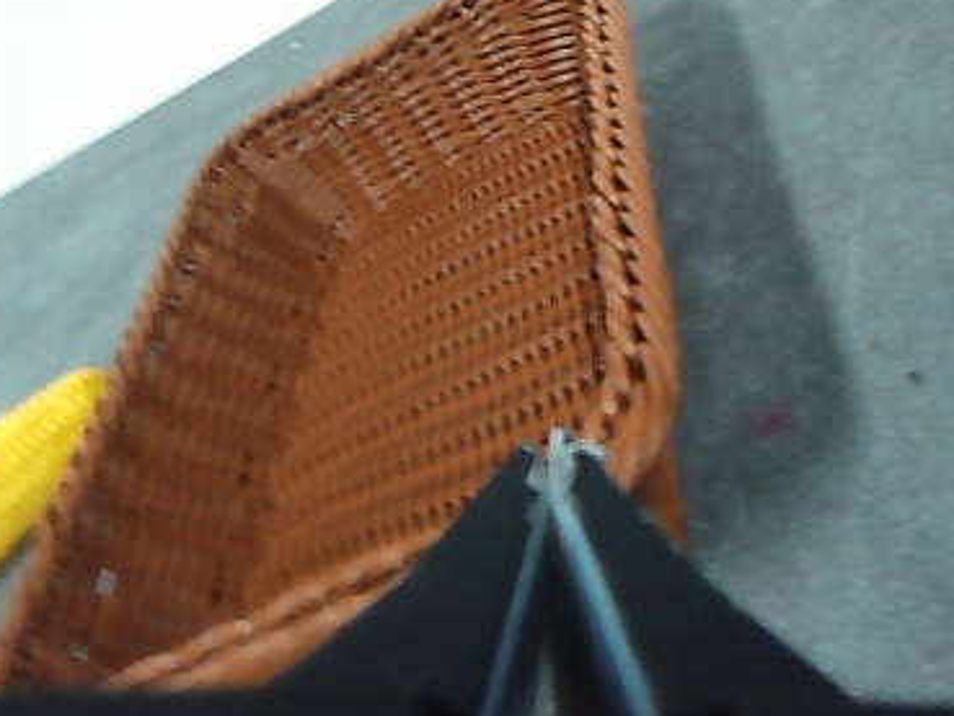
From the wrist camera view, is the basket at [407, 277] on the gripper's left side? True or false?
true
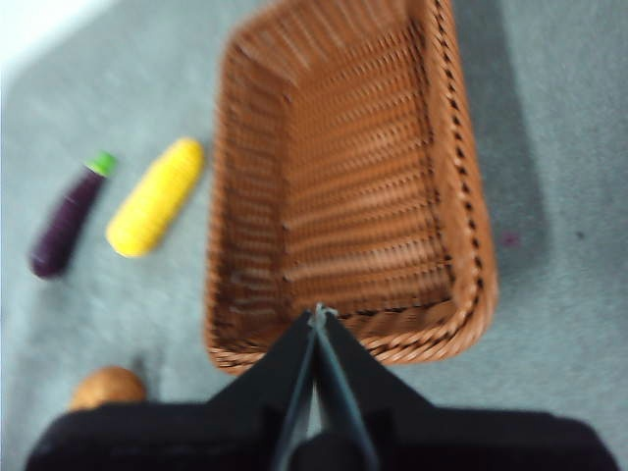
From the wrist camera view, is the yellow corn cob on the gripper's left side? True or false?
true
